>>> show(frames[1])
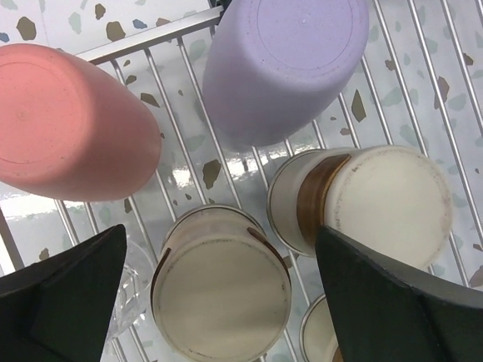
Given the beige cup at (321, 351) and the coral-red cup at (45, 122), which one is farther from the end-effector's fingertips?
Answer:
the beige cup
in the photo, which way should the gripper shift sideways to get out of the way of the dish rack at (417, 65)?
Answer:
left
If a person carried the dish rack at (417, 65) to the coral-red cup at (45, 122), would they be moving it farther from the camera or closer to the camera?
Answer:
closer
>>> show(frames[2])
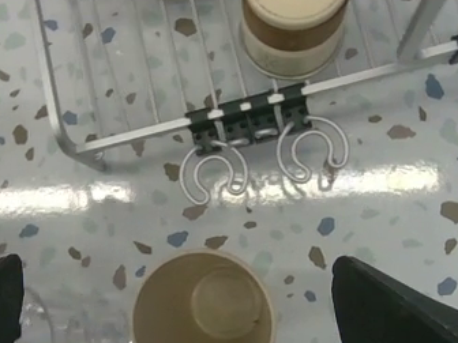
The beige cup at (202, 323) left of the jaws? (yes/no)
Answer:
no
